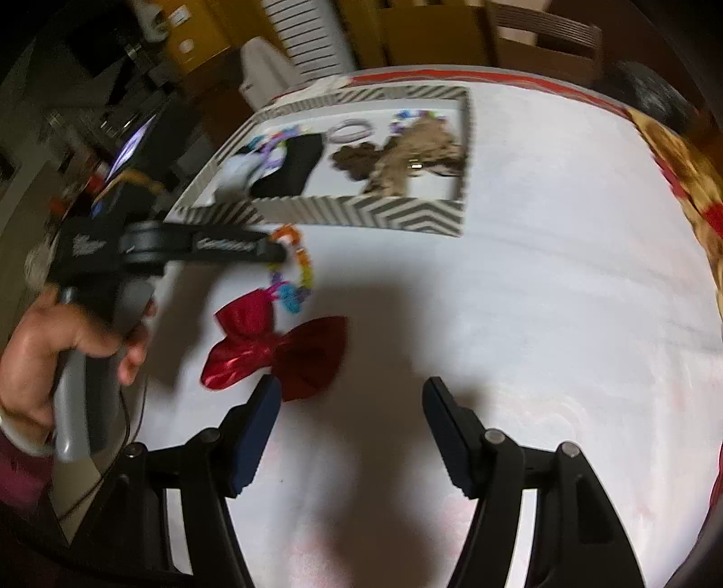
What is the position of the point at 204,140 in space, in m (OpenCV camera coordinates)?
(-1.330, -1.542, 1.934)

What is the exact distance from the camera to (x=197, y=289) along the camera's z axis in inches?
10.05

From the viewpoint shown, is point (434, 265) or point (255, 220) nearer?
point (434, 265)

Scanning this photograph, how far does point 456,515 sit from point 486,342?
0.107 metres

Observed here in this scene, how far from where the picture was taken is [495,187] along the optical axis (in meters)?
0.202

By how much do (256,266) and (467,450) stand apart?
0.731ft

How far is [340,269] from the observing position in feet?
0.687

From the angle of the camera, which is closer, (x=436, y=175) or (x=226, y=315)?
(x=226, y=315)

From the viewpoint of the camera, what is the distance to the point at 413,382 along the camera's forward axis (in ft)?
0.524

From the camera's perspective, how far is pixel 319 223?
234mm

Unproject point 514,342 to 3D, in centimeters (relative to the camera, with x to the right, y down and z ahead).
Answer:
(10.3, 2.1, 15.0)

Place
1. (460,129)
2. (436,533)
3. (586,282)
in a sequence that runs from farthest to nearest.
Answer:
(460,129) → (586,282) → (436,533)

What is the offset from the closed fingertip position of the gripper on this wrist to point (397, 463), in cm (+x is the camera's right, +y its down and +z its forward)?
(2.7, 5.3, 1.2)

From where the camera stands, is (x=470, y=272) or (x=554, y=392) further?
(x=470, y=272)

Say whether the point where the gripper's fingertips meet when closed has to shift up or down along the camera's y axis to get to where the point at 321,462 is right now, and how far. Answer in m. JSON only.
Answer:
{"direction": "down", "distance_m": 0.059}

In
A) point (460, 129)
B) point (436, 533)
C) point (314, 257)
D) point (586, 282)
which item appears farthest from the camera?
point (460, 129)

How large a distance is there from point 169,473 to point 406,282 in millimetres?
174

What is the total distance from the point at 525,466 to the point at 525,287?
13.5cm

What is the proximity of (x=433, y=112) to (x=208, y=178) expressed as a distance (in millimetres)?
314

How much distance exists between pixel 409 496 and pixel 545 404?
0.097 meters

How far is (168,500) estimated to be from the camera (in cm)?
16.5

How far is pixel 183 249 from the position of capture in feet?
0.388

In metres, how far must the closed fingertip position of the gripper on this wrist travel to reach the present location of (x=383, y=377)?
0.043

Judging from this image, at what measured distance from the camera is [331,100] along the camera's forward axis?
0.312 meters

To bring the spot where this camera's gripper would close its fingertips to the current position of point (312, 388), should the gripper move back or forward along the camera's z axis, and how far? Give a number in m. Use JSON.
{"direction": "forward", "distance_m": 0.034}

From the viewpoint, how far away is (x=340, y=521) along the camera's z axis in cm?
13.3

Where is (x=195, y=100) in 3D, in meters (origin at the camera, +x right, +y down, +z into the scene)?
(-0.641, -0.874, 0.773)
